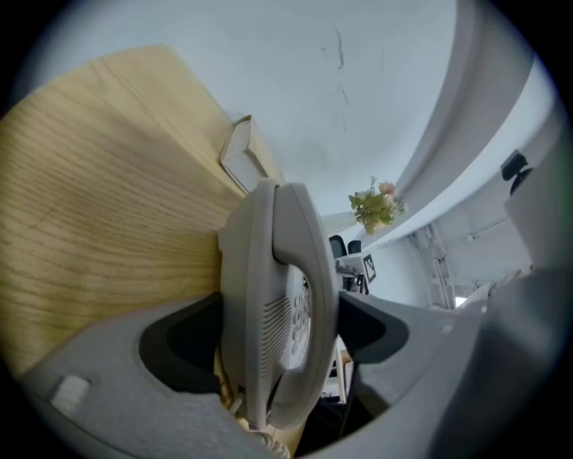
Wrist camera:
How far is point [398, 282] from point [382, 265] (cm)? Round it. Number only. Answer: 58
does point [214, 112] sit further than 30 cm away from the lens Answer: no
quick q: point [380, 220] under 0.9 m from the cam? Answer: yes
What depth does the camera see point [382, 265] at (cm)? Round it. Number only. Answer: 270
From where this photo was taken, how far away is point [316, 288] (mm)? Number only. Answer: 66
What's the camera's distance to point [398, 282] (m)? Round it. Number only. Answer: 2.48
